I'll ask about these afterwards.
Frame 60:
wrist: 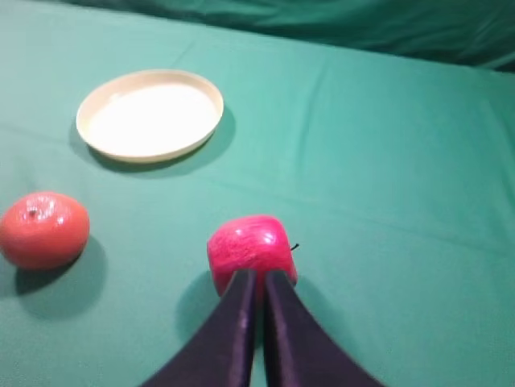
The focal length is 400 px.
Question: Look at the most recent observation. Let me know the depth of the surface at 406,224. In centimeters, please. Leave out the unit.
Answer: 36.8

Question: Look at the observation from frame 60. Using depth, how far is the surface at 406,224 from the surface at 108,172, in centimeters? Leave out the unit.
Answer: 29.9

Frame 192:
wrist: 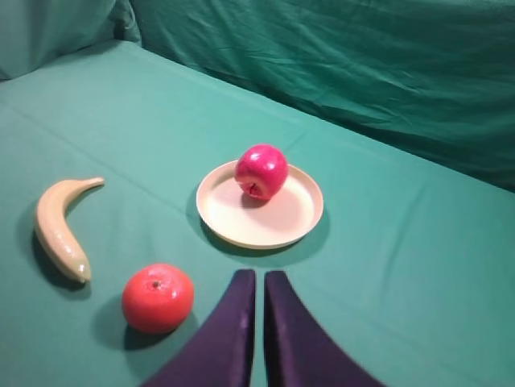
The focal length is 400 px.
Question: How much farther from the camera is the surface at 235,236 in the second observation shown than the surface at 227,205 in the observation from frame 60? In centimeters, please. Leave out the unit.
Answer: 13.1

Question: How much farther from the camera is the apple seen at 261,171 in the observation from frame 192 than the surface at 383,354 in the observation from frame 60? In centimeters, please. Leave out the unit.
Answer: 22.6

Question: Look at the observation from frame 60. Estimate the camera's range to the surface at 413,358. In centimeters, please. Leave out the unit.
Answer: 28.4

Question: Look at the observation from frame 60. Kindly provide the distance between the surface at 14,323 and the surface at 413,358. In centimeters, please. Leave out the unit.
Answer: 29.3

